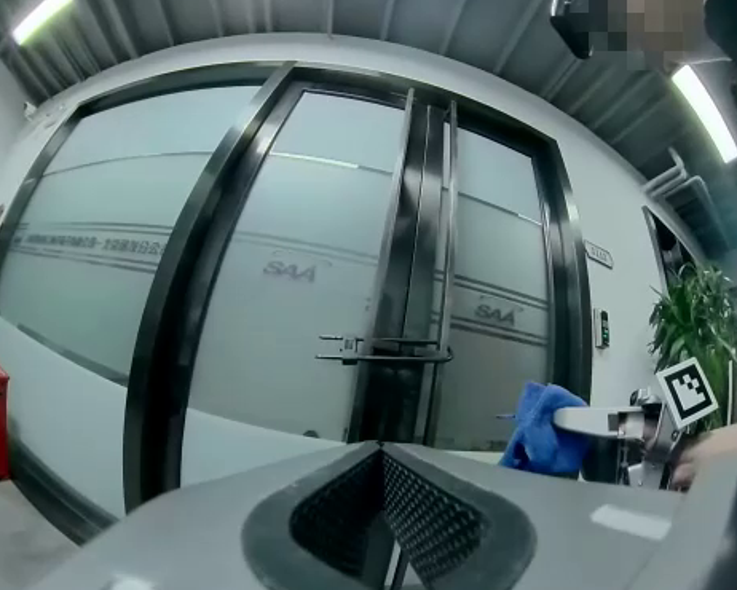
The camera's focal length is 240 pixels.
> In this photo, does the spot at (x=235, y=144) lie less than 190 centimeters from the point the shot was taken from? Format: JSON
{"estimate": true}
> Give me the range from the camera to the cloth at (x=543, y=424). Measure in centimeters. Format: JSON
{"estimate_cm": 21.9}
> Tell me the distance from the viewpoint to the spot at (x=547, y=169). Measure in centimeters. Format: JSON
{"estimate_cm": 124.1}
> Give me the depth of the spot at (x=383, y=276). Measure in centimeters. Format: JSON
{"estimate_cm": 81.0}
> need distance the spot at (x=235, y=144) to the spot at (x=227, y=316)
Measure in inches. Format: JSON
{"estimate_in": 28.6}
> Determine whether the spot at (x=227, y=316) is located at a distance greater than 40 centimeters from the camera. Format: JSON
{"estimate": true}
